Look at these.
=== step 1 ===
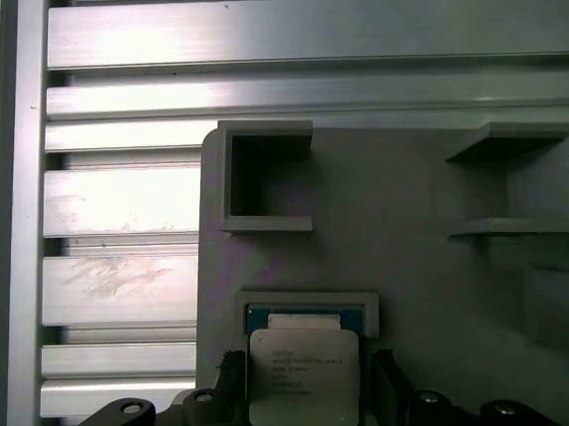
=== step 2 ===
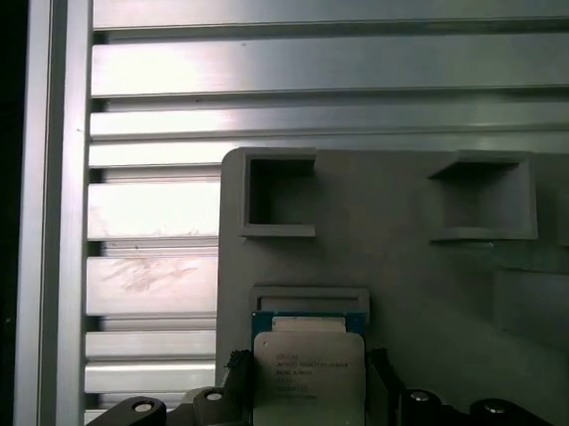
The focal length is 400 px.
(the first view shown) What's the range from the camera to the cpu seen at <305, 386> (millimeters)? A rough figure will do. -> ~150 millimeters
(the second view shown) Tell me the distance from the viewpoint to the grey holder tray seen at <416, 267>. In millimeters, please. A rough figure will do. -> ~201 millimeters
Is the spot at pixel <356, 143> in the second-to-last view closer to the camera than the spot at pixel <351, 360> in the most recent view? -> no
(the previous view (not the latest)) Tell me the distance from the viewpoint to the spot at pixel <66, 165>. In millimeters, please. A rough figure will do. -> ~186 millimeters
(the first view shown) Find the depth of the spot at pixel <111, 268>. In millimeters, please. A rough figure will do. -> ~179 millimeters
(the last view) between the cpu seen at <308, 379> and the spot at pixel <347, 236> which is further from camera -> the spot at pixel <347, 236>
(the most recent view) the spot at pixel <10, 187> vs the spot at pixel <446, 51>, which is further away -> the spot at pixel <10, 187>
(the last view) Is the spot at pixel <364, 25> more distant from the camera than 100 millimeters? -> yes
